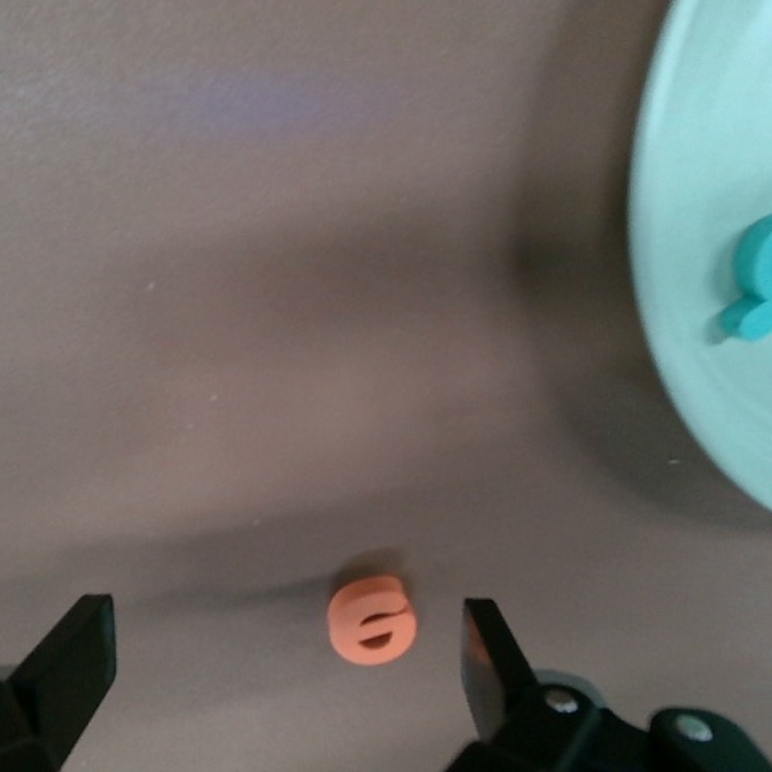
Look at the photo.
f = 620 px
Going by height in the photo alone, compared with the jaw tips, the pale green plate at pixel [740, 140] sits higher.
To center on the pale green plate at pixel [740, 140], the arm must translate right.
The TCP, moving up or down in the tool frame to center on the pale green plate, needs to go 12.0 cm up.
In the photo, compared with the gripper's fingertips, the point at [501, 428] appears higher.
